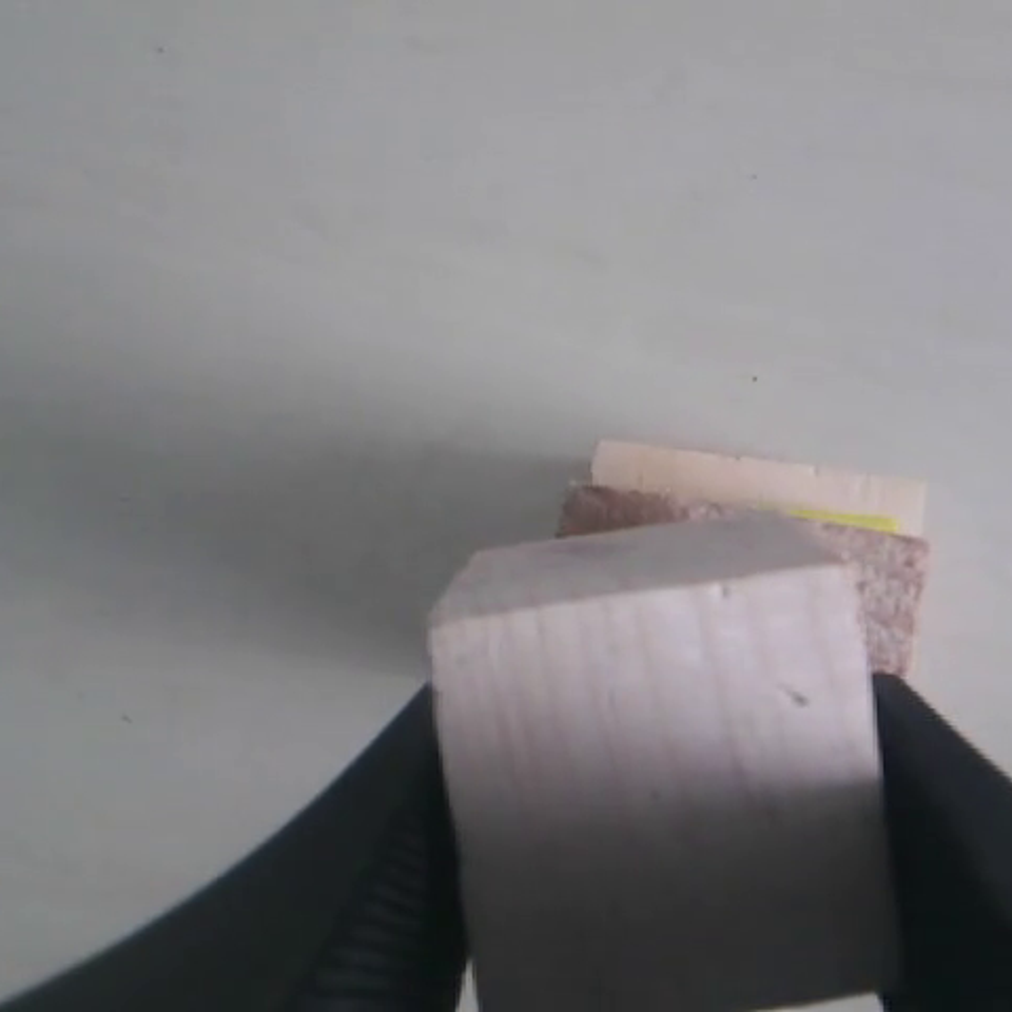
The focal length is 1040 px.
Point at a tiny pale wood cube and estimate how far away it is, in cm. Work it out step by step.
Pixel: (658, 722)
Edges: (449, 799), (876, 746)
Size in pixels = sqrt((876 - 449)^2 + (799 - 746)^2) = 430 px
Physical size ≈ 3.9 cm
Distance = focal length * physical size / size in pixels = 1040 * 3.9 / 430 = 9.4 cm
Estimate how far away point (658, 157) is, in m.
0.345
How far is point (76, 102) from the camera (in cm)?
36.6
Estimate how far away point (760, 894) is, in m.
0.074
